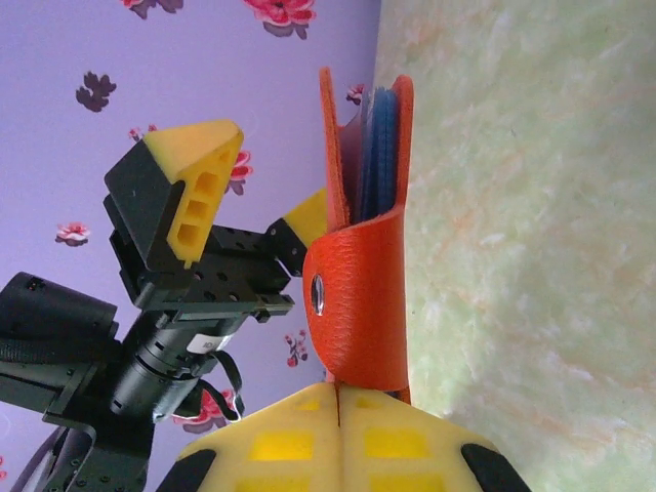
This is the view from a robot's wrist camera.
**Question:** Checking: how far is point (201, 48) from my camera right now?
**Answer:** 61.3 cm

**Question:** I need the actual distance from point (532, 224) to point (567, 408), not the on-screen one.
**Answer:** 12.9 cm

**Question:** Estimate depth: point (567, 408).
**Answer:** 25.9 cm

**Question:** Determine the additional camera distance of point (51, 271) over point (532, 224).
**Answer:** 28.9 cm

**Question:** How far does point (438, 382) lie from the point of view of this shot?
**Answer:** 39.6 cm

**Question:** Which of point (437, 248) and point (254, 288) is at the front, depth-wise?
**Answer:** point (254, 288)

